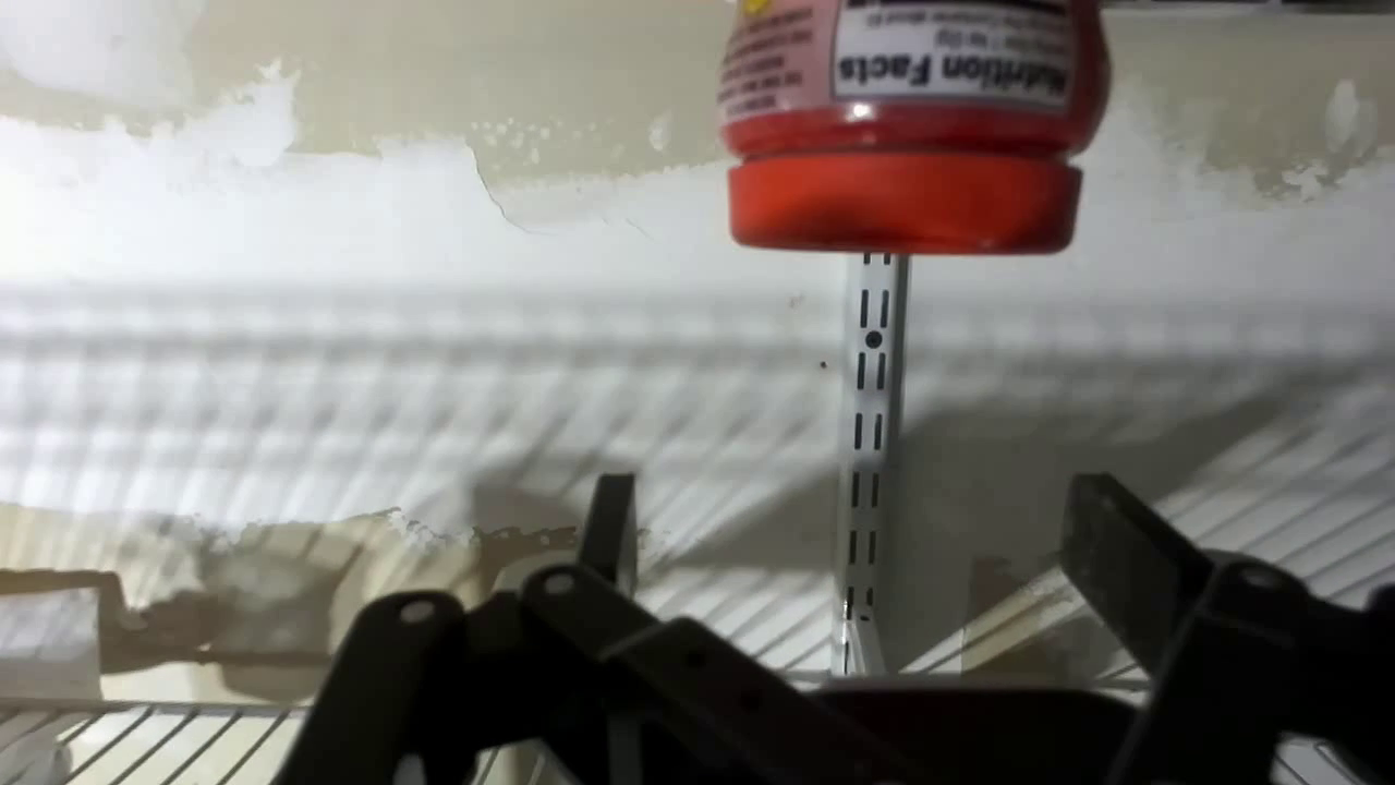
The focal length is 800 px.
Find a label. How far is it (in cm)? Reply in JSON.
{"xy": [948, 49], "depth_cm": 11.7}
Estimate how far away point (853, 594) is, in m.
0.438
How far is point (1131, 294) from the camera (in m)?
0.399
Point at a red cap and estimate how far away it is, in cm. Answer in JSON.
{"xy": [904, 203], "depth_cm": 12.5}
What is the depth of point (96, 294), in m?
0.435
